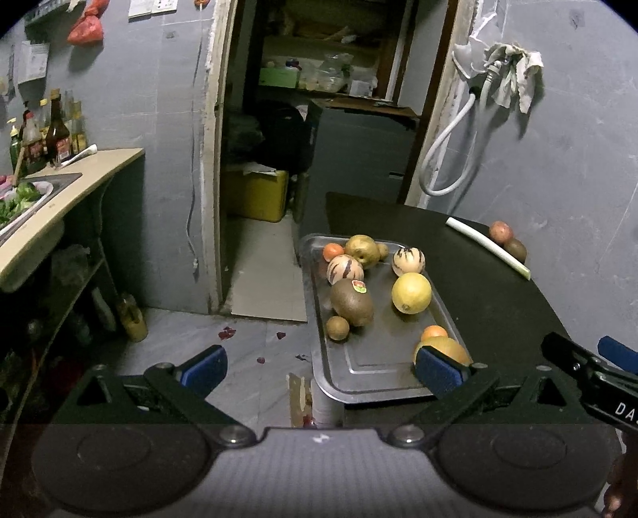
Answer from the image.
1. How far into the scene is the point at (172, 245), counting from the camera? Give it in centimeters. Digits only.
103
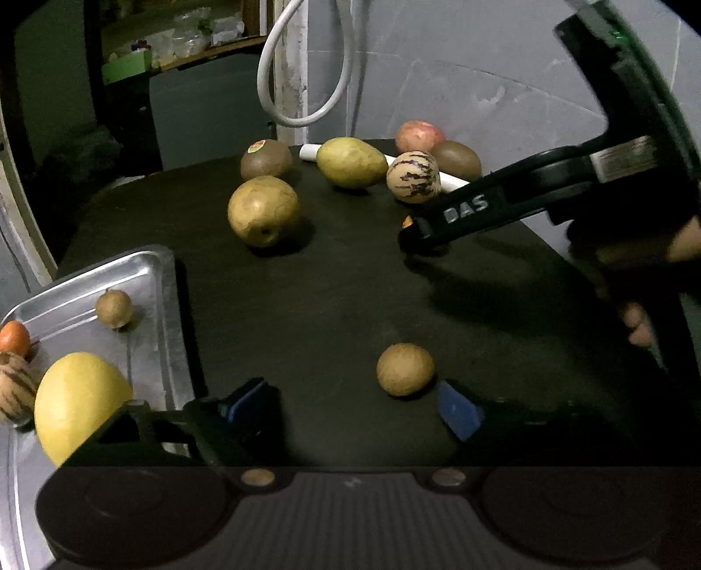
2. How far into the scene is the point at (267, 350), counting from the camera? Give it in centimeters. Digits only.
18
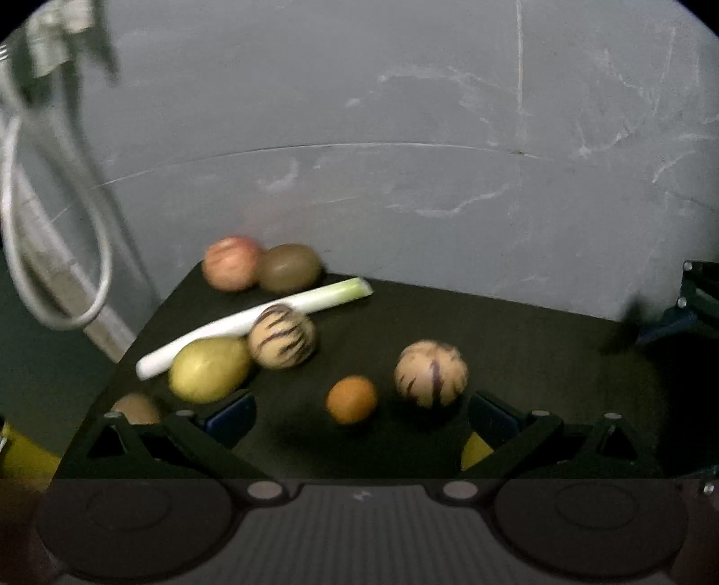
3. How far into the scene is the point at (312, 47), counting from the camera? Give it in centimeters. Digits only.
18
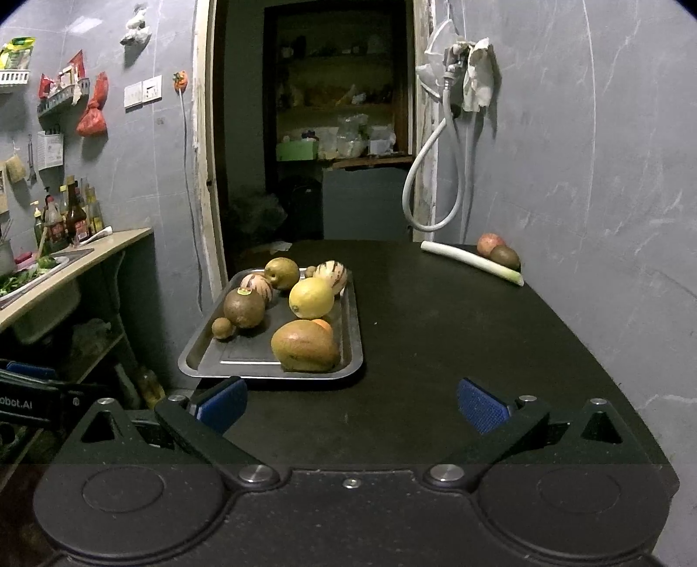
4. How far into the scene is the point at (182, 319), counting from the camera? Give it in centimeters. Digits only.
118
